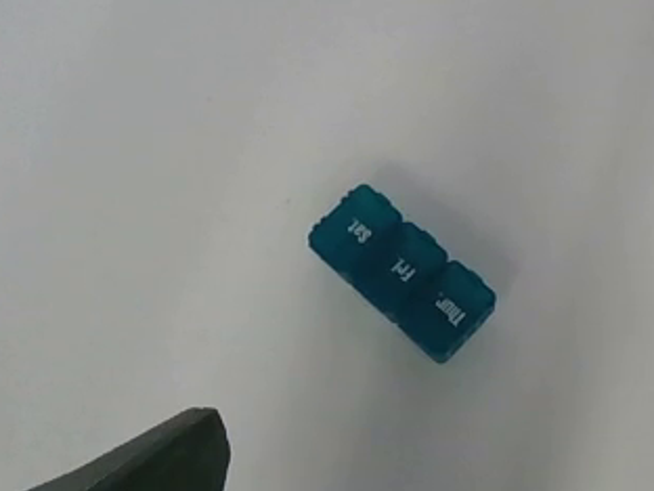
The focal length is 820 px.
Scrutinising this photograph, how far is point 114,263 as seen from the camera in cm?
42.6

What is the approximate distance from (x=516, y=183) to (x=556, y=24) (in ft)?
0.30

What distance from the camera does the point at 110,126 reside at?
458 millimetres

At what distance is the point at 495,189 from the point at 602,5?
0.12 metres

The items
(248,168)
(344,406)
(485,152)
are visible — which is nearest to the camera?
(344,406)

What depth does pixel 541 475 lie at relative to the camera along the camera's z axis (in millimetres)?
338

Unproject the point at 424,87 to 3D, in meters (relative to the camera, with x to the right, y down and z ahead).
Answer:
(0.050, -0.080, 0.425)

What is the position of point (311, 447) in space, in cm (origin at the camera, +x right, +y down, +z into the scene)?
(-0.7, 9.1, 36.7)

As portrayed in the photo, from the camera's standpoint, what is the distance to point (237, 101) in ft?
1.46

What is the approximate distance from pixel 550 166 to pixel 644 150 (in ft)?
0.15

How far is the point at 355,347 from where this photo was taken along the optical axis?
1.246 ft

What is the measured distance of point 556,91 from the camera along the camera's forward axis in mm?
407

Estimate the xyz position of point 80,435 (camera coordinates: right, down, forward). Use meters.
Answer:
(-0.113, 0.088, 0.395)

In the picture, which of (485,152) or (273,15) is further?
(273,15)

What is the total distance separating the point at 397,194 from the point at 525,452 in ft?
0.46

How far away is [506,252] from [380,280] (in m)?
0.06

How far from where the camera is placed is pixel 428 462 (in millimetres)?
352

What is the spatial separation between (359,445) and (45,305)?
0.568ft

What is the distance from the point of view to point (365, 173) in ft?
1.36

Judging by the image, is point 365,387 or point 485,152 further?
point 485,152

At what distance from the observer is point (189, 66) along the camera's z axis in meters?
0.46

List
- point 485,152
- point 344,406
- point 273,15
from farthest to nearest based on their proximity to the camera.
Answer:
1. point 273,15
2. point 485,152
3. point 344,406

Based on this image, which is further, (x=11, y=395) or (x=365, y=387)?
(x=11, y=395)
